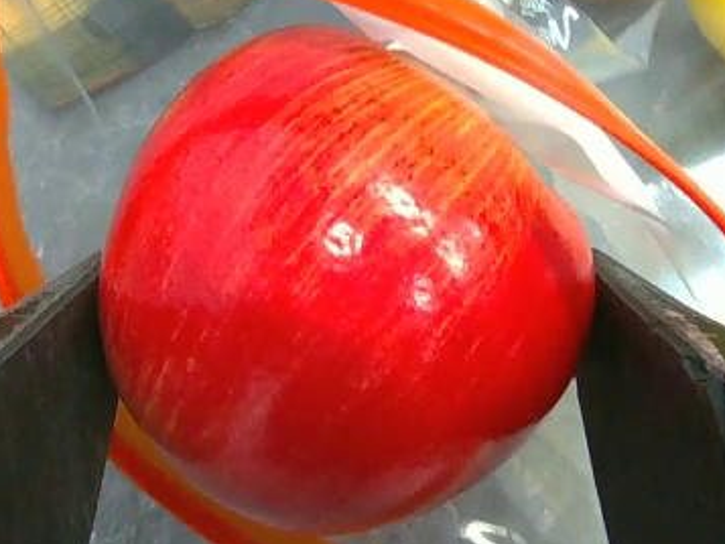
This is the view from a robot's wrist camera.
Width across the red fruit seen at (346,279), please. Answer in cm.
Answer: I'd estimate 6.8 centimetres.
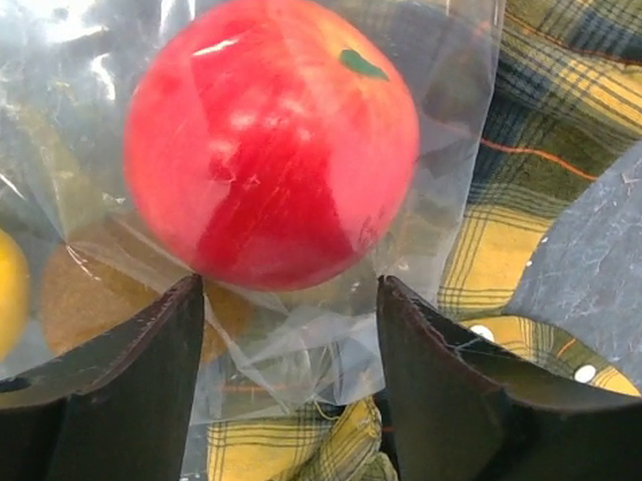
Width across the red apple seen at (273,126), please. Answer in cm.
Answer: I'd estimate 7.3 centimetres.
